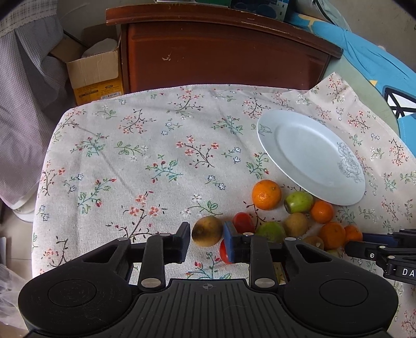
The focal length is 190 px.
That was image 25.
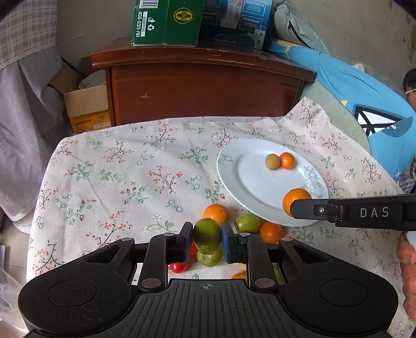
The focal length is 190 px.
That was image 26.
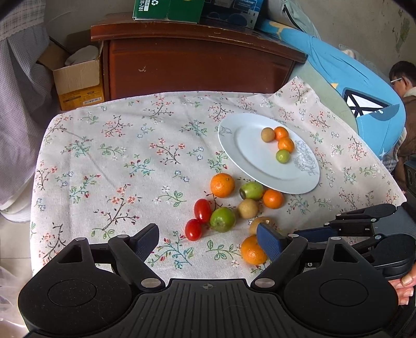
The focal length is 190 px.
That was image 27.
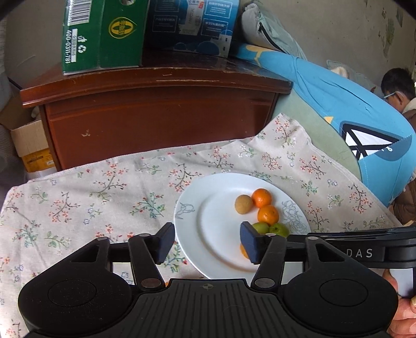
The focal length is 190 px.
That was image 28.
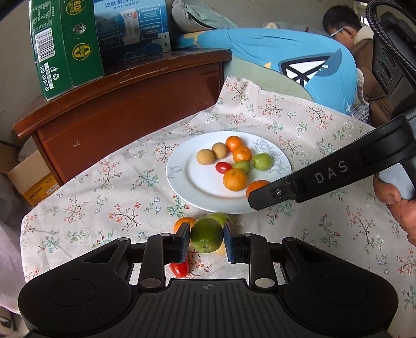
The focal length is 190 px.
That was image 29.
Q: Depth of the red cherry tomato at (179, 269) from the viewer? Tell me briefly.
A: Close to 192mm.
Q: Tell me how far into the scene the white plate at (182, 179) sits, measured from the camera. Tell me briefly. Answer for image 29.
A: It's about 294mm away.
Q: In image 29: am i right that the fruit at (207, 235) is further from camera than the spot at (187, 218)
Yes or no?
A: no
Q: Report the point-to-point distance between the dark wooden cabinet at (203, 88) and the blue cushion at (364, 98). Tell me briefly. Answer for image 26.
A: It's about 341mm.
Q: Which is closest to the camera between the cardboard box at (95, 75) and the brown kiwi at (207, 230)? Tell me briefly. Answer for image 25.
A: The brown kiwi is in front.
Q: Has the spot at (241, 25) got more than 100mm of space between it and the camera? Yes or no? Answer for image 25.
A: yes
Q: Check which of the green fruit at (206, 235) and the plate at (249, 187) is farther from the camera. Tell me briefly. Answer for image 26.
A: Farther: the plate
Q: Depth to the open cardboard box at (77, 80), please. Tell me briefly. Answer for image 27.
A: Looks like 348mm.
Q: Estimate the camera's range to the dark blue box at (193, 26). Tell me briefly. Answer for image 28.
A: Roughly 386mm.
